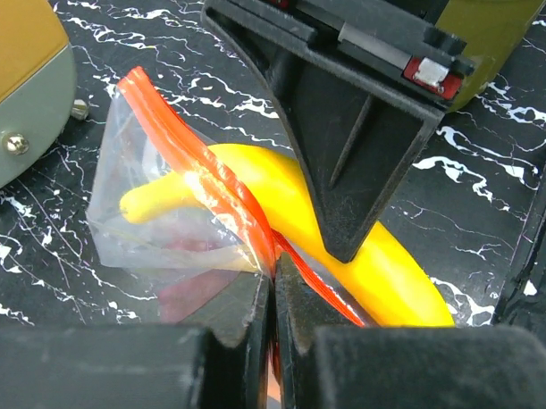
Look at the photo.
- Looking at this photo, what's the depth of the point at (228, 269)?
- It's roughly 5.0 in from the lens.
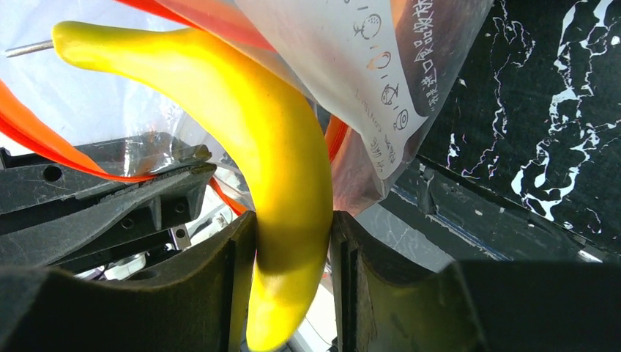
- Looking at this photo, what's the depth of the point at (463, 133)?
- It's roughly 11.4 in from the lens.
